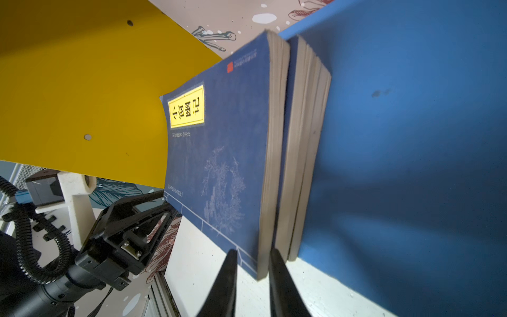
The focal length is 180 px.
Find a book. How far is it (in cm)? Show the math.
Position in the image: (309, 82)
Edge pixels: (295, 257), (310, 47)
Span in the image = √((310 - 295)² + (257 - 47)²) = 211 px
Physical span ≈ 12.6 cm
Distance from the camera = focal length · physical span / span in the image = 180 · 12.6 / 211 = 10.7 cm
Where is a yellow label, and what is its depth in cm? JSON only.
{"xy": [185, 106], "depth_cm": 18.1}
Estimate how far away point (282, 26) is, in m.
0.448
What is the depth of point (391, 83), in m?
0.105
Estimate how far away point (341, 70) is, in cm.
13.1
